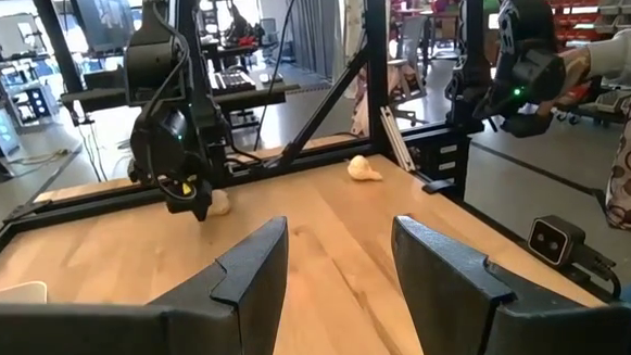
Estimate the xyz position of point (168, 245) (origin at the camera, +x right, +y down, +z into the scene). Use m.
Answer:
(-0.228, 0.106, 0.540)

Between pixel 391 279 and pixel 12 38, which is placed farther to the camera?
pixel 12 38

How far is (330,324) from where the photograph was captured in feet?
1.232

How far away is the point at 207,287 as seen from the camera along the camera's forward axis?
64mm

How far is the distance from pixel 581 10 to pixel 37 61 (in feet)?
18.878

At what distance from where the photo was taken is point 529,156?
2.622m

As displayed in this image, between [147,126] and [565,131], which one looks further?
[565,131]

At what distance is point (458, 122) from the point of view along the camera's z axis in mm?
838

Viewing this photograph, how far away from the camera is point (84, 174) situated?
3.223 m

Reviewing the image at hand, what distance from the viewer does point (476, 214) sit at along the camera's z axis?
1.767 ft

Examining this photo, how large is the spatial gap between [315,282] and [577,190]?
2.315 meters

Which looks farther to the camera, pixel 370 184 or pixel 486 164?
pixel 486 164

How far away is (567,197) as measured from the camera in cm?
205.9

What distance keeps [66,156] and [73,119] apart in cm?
323.5

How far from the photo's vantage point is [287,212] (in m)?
0.601

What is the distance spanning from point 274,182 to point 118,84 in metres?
0.801

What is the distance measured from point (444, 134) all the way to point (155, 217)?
2.114 ft

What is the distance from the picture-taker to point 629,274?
148.3 cm

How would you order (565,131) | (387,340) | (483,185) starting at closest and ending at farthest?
1. (387,340)
2. (483,185)
3. (565,131)

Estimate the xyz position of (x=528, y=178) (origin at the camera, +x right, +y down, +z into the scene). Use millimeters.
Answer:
(1395, 8, 2312)

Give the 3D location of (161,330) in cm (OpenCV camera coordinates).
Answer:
(-1.6, 1.6, 3.6)

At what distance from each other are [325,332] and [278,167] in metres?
0.421

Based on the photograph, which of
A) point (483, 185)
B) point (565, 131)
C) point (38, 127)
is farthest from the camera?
point (38, 127)
